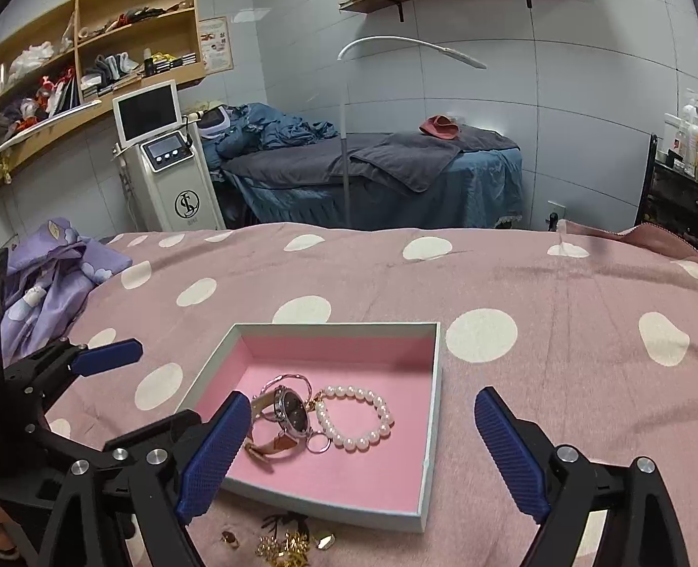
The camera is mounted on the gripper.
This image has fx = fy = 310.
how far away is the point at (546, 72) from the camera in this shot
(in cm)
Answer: 81.4 cm
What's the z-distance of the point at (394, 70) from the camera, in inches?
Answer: 53.7 in
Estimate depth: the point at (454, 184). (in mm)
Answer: 791 mm
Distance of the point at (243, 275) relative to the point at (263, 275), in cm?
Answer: 3.7 cm
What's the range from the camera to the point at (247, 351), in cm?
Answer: 30.6 cm
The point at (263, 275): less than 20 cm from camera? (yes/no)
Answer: No
